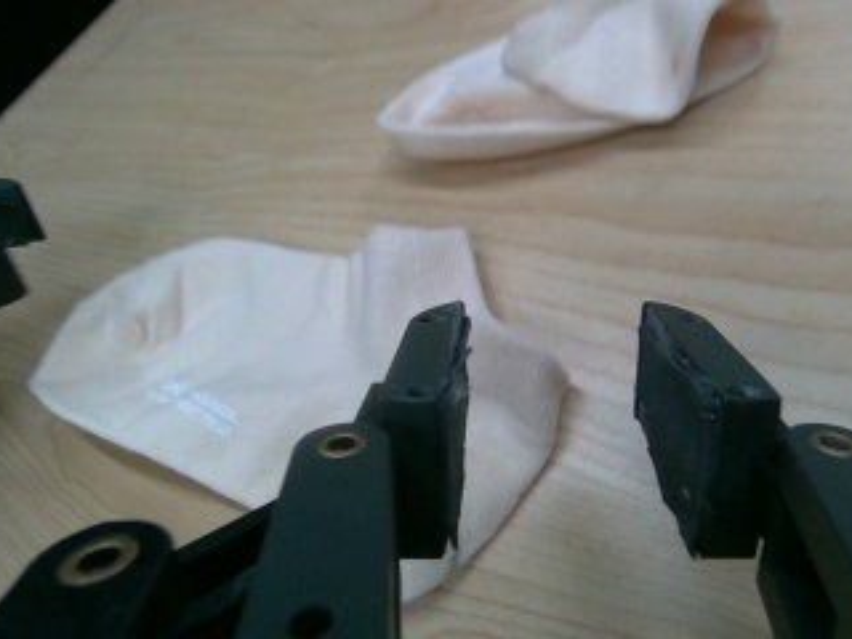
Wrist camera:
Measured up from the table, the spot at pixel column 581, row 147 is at 0.0cm.
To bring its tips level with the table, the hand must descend 2.5cm.
